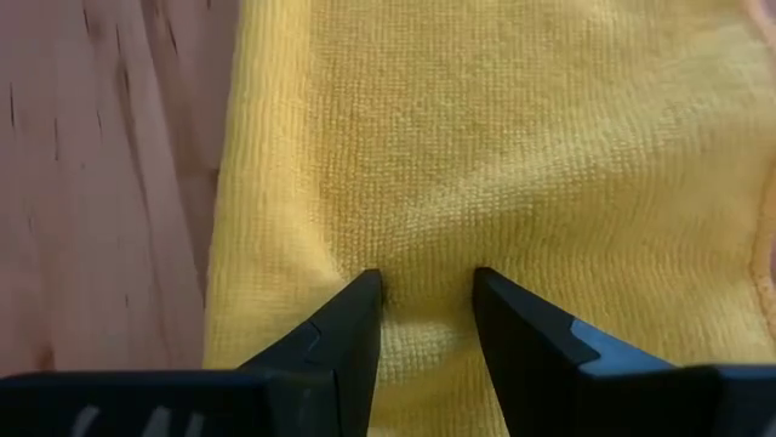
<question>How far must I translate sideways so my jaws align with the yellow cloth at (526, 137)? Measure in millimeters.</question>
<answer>26 millimetres right</answer>
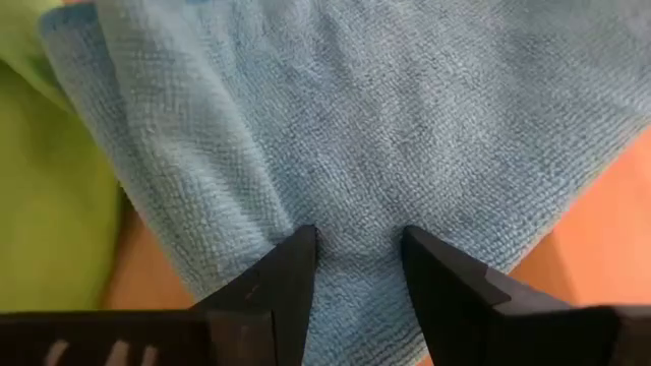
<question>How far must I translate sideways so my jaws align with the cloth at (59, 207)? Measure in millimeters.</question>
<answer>98 millimetres left</answer>
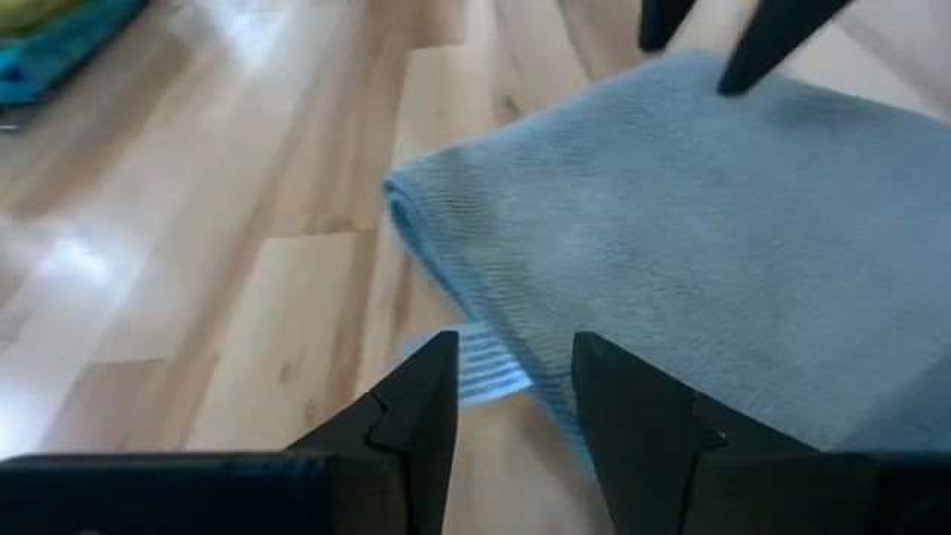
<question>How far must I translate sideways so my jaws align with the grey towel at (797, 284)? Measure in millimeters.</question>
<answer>79 millimetres right</answer>
